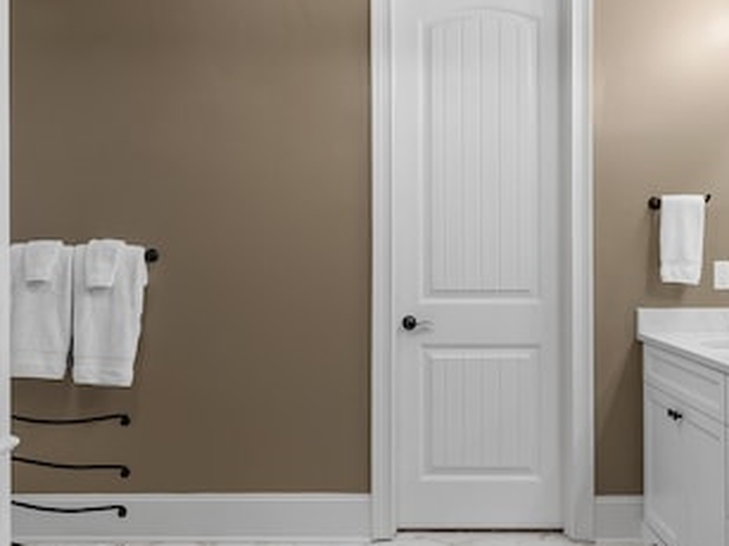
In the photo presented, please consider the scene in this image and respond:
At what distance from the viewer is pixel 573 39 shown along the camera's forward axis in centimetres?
316

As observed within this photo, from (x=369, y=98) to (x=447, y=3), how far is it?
0.52m

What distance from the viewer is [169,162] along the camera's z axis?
3.21 meters

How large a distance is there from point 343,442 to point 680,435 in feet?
4.26

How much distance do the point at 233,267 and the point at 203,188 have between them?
1.13 feet

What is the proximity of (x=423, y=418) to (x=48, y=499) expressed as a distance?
157 centimetres

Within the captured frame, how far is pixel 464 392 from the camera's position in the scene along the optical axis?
328 centimetres

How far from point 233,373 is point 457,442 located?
3.17 ft

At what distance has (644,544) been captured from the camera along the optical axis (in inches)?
125

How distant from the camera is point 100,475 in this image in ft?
10.7

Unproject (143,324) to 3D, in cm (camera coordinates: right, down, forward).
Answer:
(-90, 21, 323)

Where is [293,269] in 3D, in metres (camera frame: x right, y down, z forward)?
(-0.29, -0.02, 3.23)

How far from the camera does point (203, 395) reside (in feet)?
10.7

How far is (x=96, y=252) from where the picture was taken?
10.2ft

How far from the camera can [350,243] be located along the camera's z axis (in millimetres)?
3222

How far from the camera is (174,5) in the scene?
320 centimetres

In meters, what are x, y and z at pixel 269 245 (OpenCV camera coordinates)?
(-0.39, -0.11, 3.23)

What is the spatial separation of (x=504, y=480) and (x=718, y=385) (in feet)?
3.58
